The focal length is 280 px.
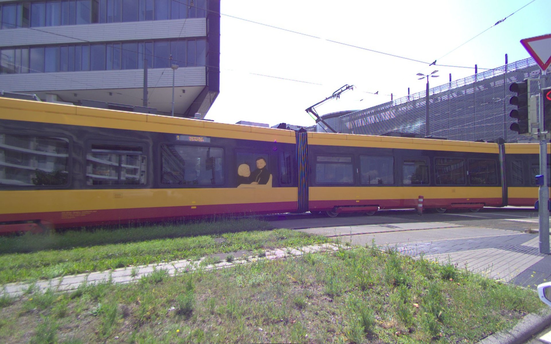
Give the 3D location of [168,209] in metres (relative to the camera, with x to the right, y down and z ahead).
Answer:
(-3.20, 0.99, 8.31)

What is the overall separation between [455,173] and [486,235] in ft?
34.8

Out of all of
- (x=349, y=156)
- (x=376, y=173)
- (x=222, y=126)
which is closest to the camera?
(x=222, y=126)

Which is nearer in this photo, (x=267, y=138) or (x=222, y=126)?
(x=222, y=126)

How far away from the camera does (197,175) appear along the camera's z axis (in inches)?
347

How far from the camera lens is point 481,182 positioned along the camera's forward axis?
13.5 metres

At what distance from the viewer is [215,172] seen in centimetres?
1158

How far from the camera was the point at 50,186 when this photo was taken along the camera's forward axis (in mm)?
6926

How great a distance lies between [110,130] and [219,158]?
4.53m

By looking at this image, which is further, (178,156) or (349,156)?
(349,156)

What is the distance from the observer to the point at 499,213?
38.1 ft

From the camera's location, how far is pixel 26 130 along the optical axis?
682 cm

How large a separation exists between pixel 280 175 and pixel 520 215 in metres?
9.73

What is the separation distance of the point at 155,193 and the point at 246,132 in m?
3.50

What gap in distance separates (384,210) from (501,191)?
6202 millimetres

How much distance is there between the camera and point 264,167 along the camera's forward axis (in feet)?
42.7

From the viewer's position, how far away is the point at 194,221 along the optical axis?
8.56 meters

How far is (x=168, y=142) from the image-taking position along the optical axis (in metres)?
8.47

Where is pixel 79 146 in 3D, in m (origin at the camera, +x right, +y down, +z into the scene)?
(-6.50, -0.85, 9.24)

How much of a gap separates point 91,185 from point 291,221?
6.01 meters

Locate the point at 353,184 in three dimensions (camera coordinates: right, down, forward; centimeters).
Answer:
(308, 40, 1155)

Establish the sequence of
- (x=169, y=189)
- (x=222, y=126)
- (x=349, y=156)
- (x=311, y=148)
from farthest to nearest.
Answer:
(x=349, y=156), (x=311, y=148), (x=222, y=126), (x=169, y=189)

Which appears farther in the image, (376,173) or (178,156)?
(376,173)
